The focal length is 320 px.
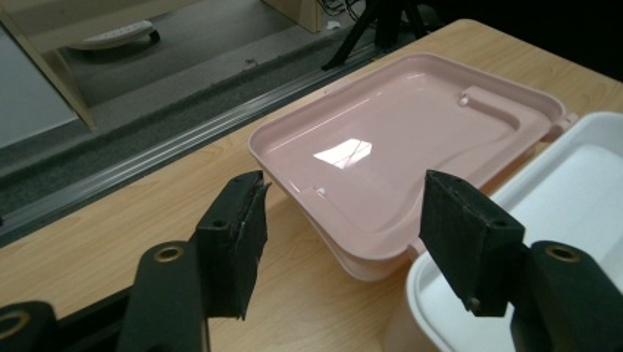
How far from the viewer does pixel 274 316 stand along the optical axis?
272 millimetres

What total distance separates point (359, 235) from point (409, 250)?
3.3cm

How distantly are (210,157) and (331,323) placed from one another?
0.233 metres

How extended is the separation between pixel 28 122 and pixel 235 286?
1.476 meters

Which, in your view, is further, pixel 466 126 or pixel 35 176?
pixel 35 176

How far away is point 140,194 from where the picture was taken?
1.161ft

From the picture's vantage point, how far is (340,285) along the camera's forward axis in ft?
0.939

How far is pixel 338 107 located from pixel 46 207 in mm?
1192

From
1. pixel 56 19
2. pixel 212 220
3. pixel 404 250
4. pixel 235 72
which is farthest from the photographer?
pixel 235 72

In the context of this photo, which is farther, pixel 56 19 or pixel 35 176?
pixel 35 176

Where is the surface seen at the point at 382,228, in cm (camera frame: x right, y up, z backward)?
(4.8, -3.5, -21.4)

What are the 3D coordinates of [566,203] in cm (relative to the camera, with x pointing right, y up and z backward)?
(17.7, -1.9, -22.0)

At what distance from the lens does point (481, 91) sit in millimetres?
292

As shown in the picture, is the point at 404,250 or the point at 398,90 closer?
the point at 404,250

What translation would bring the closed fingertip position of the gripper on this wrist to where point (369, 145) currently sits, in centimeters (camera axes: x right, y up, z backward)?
(4.0, 3.4, -16.0)

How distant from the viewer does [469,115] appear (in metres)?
0.287

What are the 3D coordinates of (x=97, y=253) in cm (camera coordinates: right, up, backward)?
(-21.1, -7.6, -31.2)

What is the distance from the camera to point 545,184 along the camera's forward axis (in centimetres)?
22.7

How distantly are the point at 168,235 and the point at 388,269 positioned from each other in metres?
0.230

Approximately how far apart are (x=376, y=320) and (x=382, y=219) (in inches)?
4.06

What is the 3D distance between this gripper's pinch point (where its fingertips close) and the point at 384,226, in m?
0.112

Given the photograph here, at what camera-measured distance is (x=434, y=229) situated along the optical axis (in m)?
0.093

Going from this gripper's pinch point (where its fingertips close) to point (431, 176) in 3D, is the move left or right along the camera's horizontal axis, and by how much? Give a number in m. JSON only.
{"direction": "right", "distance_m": 0.026}

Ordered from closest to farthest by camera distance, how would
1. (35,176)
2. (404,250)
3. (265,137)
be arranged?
(404,250) < (265,137) < (35,176)

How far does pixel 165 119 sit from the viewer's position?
1297 mm

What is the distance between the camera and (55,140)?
121.8 cm

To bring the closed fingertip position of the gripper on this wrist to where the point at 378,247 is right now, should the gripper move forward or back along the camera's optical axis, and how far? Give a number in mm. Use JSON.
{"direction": "forward", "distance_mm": 86}
